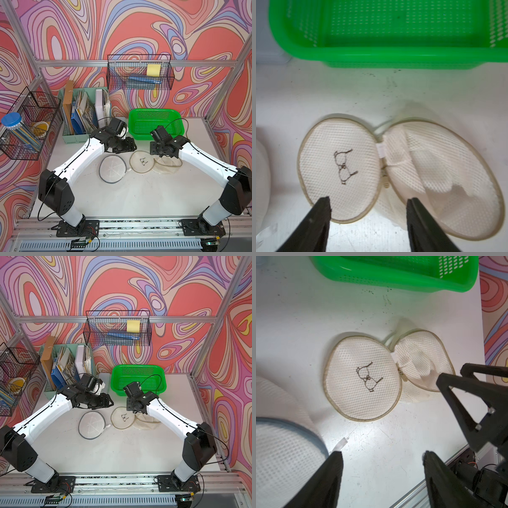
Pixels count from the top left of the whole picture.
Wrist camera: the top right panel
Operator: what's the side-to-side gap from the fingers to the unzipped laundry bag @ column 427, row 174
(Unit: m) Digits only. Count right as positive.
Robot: +0.095
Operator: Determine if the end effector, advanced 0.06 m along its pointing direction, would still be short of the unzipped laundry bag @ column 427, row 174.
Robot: Yes.
